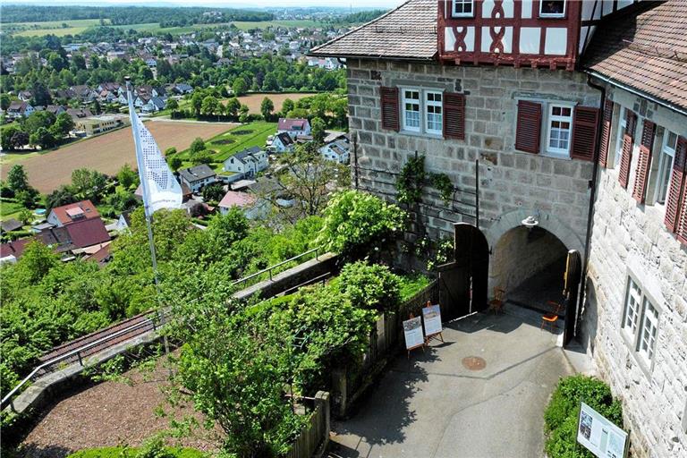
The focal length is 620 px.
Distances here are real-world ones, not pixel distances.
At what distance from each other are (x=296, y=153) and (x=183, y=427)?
22.8 m

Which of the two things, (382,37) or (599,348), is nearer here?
(599,348)

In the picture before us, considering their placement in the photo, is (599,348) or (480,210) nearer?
(599,348)

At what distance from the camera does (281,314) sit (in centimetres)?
1223

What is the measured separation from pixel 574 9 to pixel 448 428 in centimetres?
872

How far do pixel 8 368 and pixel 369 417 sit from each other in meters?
7.57

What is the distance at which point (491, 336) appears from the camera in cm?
1533

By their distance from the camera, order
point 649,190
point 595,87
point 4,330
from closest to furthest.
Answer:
point 649,190, point 595,87, point 4,330

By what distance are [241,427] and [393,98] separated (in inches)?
390

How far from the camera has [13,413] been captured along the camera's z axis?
11594mm

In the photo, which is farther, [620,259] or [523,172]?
[523,172]

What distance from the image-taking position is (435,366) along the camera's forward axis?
14.2m

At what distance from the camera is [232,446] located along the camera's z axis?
981 cm

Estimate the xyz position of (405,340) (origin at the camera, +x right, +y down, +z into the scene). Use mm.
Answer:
(1453, 2603, 14406)

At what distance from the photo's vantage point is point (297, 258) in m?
18.5

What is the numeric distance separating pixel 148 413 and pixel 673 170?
10.5m

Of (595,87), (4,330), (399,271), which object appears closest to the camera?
(595,87)

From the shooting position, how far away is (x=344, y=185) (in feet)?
102

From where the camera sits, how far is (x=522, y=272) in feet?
58.1

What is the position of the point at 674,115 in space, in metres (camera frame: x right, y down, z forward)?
(4.70, -1.60, 8.73)

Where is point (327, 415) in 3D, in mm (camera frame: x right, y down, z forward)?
(-292, 3476, 11484)

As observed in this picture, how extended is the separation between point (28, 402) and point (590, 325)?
1195 centimetres

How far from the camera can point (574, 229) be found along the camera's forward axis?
13.9m
